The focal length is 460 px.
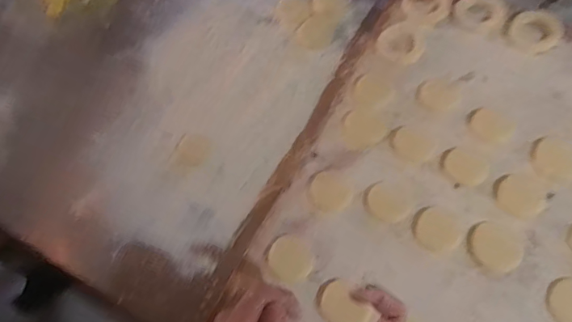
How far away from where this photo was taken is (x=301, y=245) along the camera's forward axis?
0.535 meters

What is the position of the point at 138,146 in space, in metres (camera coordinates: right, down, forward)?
(-0.206, -0.020, 0.638)

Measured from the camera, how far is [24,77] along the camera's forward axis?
2.245 ft

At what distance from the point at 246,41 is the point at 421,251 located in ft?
1.263

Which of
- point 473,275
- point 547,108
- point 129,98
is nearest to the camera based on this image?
point 473,275

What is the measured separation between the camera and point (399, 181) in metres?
0.557

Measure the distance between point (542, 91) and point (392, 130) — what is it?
0.204 metres

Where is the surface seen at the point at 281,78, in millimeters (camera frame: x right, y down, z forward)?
(-6, -117, 651)

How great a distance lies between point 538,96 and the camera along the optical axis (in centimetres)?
59.2

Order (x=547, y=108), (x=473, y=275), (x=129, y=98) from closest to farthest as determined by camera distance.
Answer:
(x=473, y=275)
(x=547, y=108)
(x=129, y=98)

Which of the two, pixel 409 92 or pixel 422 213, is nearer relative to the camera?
pixel 422 213

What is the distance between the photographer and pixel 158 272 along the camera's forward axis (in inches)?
22.14

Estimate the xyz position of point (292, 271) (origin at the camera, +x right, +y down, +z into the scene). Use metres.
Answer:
(0.007, 0.126, 0.521)

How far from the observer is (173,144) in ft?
2.083

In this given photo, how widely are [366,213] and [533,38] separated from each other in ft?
1.146

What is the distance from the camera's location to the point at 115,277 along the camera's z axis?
0.558 m

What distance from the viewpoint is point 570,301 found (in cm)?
49.0

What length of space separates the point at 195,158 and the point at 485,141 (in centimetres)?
37.9

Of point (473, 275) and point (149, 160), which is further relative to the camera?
point (149, 160)

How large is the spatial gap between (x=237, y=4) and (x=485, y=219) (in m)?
0.482

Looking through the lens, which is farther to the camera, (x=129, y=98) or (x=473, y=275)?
(x=129, y=98)

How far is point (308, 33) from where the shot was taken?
2.252 ft

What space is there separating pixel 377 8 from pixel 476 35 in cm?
15.5
